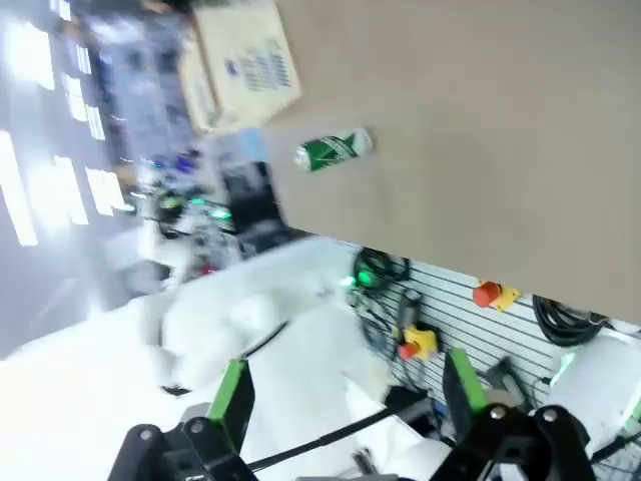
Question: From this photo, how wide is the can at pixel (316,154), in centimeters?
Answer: 4.7 cm

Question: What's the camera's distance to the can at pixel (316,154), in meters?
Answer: 0.566 m

